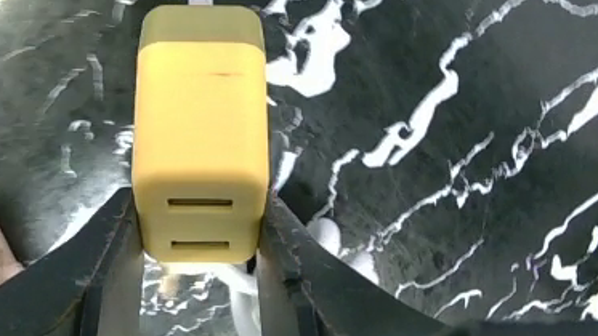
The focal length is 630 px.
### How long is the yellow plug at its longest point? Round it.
6 cm

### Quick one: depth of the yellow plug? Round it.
12 cm

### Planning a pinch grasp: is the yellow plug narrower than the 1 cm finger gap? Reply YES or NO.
NO

